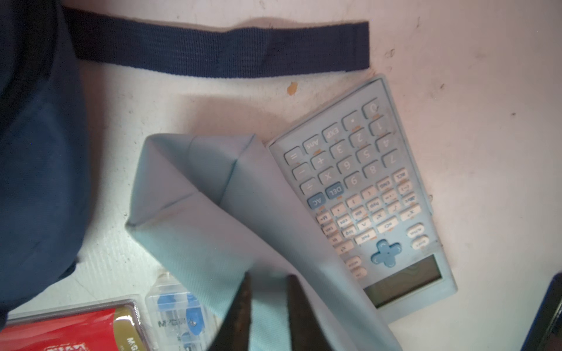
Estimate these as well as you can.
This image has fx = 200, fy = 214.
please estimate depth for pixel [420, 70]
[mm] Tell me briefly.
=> The distance between the lens and pixel [420, 70] is 129 mm.
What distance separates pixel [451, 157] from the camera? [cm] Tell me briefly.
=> Looking through the camera, pixel [451, 157] is about 14.4 cm away.
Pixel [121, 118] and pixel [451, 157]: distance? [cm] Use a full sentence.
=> The direct distance between pixel [121, 118] and pixel [451, 157] works out to 23.1 cm.
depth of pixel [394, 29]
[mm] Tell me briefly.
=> Measured from the camera, pixel [394, 29] is 123 mm away.
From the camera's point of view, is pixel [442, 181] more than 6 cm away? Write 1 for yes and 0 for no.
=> 1
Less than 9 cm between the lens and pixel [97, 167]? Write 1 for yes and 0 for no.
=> 0
